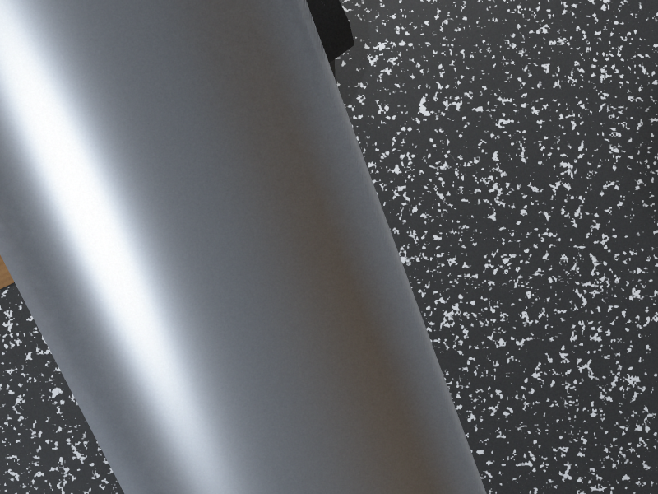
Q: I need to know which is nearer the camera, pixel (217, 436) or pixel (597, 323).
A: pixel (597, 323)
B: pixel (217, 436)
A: B: pixel (217, 436)
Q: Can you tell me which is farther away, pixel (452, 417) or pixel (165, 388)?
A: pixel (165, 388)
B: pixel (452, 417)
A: B: pixel (452, 417)
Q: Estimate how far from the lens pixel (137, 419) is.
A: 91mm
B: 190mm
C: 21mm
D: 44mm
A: B: 190mm
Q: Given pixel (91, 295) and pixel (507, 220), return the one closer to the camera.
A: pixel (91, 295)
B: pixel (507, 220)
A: A: pixel (91, 295)
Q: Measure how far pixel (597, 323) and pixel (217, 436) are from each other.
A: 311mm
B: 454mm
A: B: 454mm
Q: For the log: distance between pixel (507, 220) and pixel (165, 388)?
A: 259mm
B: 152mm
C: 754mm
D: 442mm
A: D: 442mm
